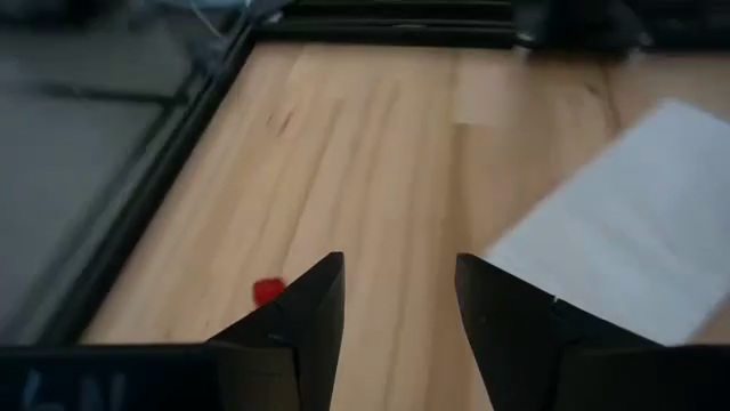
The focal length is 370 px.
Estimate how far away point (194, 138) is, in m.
0.375
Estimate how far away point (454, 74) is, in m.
0.386
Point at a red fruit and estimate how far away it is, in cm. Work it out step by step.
Location: (269, 285)
Opposite edges: (253, 296), (283, 281)
Apparent span = sqrt((283 - 253)^2 + (296 - 281)^2) = 34 px
True span: about 2.2 cm
Depth = focal length * true span / apparent span = 370 * 2.2 / 34 = 23.9 cm
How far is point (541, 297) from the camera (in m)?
0.076
